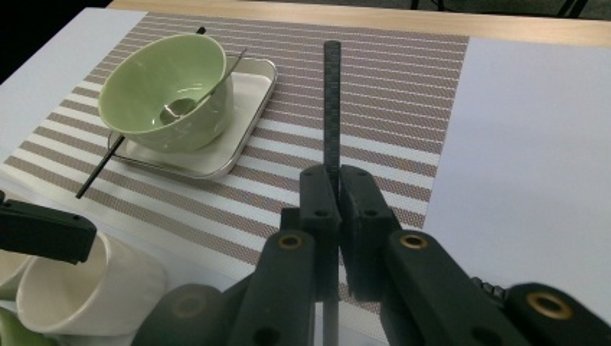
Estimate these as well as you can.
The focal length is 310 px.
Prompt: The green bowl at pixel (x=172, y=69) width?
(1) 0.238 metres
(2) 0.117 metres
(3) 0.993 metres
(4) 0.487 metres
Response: (2)

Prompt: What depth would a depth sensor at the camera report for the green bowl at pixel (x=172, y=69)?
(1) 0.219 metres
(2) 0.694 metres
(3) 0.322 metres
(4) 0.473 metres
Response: (3)

